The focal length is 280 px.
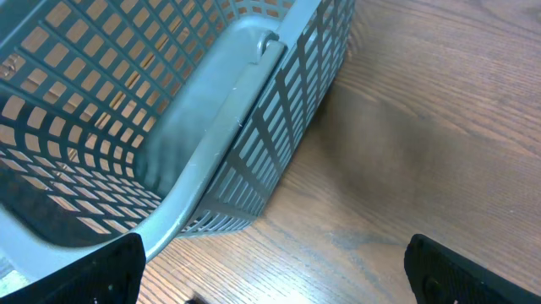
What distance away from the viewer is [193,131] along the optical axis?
446mm

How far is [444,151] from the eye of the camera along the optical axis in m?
0.383

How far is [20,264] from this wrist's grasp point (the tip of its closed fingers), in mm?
135

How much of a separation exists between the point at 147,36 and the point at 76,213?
0.280m

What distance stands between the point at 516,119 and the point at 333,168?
10.27 inches

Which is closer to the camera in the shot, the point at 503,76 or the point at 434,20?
the point at 503,76

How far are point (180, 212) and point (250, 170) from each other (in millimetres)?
113

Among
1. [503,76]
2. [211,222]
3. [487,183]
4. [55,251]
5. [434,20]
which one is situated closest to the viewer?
[55,251]

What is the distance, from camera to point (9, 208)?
15.7 centimetres

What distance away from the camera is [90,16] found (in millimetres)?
322

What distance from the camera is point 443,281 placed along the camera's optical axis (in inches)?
3.02

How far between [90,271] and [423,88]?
468mm

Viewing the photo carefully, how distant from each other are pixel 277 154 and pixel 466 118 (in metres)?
0.292

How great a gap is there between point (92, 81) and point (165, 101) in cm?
11.8

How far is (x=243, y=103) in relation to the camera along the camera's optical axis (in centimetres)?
14.9

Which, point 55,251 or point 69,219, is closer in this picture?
point 55,251

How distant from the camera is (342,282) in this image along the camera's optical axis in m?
0.350

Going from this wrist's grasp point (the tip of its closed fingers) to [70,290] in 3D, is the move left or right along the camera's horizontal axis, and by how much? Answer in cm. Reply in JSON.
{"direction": "left", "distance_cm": 4.7}

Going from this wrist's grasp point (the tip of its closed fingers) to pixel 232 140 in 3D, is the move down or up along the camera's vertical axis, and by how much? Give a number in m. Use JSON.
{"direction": "up", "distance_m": 0.040}

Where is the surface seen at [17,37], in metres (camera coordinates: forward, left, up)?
(0.277, 0.260, 0.117)

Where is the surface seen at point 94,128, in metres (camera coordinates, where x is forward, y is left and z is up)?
(0.369, 0.242, 0.032)

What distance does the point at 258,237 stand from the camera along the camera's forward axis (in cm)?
39.0

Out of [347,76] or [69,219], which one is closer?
[69,219]

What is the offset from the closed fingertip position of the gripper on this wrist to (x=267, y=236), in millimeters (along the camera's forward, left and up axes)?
(293, 7, -86)

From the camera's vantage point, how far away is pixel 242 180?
9.19 inches

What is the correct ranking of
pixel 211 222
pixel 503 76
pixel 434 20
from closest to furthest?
pixel 211 222, pixel 503 76, pixel 434 20

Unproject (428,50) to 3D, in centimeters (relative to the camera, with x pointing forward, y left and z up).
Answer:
(44.5, -25.5, 16.7)
